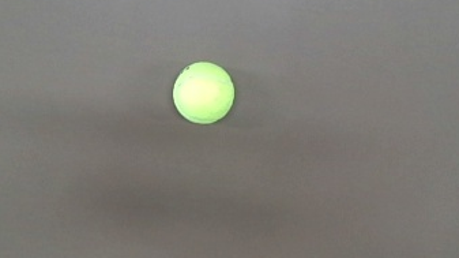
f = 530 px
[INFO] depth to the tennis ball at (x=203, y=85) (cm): 55.0
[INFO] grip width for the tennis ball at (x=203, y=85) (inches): 2.5
